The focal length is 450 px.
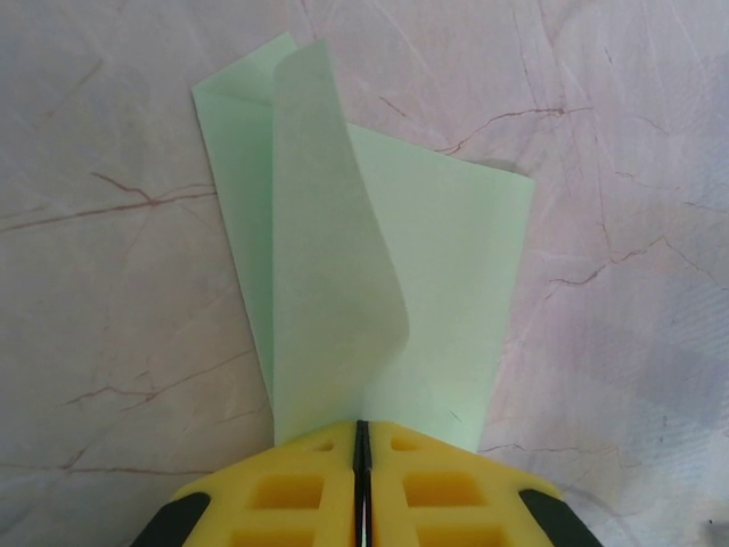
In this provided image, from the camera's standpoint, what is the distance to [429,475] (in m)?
0.07

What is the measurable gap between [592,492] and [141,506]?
17.5 centimetres

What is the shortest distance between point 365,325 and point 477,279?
3.2 cm

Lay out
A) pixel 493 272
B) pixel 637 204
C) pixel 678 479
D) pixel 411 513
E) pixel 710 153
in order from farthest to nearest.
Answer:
pixel 678 479 → pixel 710 153 → pixel 637 204 → pixel 493 272 → pixel 411 513

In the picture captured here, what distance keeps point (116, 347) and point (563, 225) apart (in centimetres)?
10.9

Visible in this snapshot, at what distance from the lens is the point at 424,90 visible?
0.08 m

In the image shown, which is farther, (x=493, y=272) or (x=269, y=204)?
(x=493, y=272)

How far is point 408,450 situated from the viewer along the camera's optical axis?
2.98 inches

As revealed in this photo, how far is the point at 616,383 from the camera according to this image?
0.544 ft

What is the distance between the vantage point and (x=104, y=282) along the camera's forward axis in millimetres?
60

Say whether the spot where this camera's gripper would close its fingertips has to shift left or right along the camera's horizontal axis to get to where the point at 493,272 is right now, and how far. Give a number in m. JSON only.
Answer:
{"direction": "right", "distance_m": 0.032}

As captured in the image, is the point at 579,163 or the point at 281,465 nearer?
the point at 281,465

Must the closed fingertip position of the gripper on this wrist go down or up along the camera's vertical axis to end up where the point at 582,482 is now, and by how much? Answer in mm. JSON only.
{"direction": "down", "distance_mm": 44}

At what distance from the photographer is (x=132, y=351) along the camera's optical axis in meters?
0.07

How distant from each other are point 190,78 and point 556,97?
8.6 centimetres

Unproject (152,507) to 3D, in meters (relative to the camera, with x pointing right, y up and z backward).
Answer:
(-0.033, -0.038, -0.072)

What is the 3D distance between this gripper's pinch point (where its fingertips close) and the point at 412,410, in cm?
1.5

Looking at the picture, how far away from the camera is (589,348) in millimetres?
147

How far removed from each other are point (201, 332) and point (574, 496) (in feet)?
0.54

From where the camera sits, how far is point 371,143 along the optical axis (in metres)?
0.08

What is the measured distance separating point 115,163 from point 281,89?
26 mm

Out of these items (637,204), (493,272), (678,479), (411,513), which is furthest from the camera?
(678,479)

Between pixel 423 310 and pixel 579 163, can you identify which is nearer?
pixel 423 310

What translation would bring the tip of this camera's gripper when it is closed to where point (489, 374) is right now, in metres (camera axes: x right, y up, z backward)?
(0.033, 0.009, -0.023)

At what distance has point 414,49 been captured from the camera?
8.0 centimetres

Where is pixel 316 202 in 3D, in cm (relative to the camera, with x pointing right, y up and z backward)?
(-0.7, 1.2, -7.6)

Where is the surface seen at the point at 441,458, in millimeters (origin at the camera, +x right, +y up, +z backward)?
(14, -30, -72)
